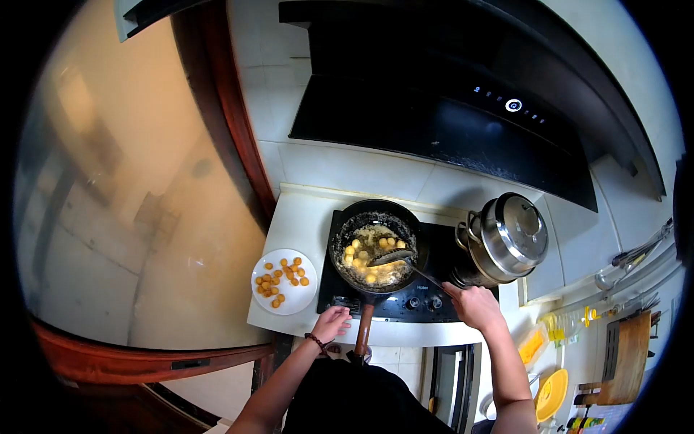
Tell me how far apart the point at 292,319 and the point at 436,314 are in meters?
0.536

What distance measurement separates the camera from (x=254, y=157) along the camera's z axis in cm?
75.3

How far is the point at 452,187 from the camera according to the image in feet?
2.711

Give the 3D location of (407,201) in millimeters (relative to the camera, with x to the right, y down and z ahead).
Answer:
(236, -47, 929)

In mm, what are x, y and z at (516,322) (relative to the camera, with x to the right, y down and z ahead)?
(751, 505, 717)

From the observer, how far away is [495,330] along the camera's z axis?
31.6 centimetres

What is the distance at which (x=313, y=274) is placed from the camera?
783mm

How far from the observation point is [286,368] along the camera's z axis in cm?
39.3

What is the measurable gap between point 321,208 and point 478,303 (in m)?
0.695

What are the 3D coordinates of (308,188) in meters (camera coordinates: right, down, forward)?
(-0.191, -0.102, 0.951)

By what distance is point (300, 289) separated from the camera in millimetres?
752

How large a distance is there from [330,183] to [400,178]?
0.974 feet

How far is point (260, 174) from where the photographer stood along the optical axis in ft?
2.728

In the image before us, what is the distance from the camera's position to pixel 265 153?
30.66 inches

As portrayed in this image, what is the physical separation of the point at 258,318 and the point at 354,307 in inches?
13.71

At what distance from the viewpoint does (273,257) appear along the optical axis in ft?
2.666

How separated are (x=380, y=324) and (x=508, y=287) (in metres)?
0.635

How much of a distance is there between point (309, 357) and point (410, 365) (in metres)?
1.233
